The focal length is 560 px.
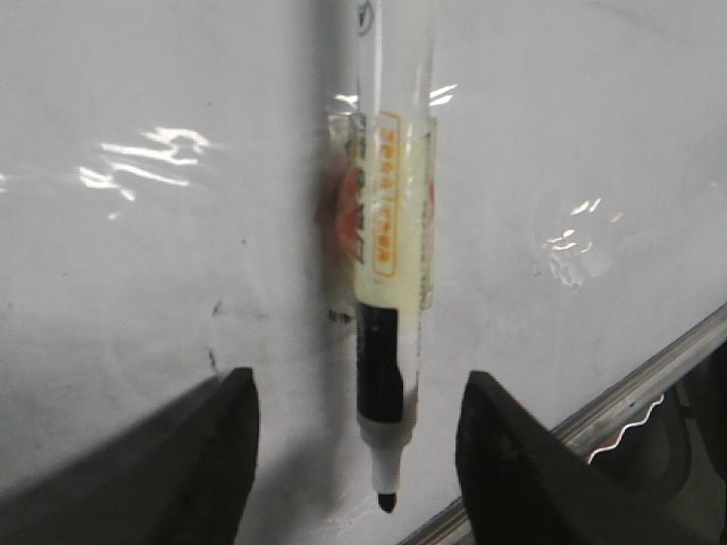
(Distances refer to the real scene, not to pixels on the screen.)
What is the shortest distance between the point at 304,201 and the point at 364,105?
28 millimetres

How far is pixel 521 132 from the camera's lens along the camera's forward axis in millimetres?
168

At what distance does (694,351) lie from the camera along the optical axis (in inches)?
11.20

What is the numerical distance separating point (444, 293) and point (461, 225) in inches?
0.80

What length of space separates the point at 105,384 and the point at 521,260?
0.127 metres

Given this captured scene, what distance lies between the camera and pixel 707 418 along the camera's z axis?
0.935 meters

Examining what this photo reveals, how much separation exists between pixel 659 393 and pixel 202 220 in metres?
0.239

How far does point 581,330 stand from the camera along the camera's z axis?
0.710ft

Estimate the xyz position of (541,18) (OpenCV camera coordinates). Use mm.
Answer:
(50, -66, 161)

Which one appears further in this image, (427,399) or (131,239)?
(427,399)

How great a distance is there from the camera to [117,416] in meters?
0.111

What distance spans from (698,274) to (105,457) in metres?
0.271

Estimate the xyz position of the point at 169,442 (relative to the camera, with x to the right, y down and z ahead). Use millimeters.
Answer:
(-28, 28, 83)

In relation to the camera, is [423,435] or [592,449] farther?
[592,449]

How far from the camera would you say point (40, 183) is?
3.70 inches

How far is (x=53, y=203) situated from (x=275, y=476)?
3.23 inches

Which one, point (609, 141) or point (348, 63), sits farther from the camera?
point (609, 141)

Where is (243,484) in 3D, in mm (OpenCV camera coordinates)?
(-21, 40, 97)

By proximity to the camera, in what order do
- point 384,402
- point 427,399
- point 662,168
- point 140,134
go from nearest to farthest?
point 140,134, point 384,402, point 427,399, point 662,168

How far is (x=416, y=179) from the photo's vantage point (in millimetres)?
111

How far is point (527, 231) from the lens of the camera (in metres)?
0.181

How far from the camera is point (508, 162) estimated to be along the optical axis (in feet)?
0.548

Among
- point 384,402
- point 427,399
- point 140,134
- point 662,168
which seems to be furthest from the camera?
point 662,168
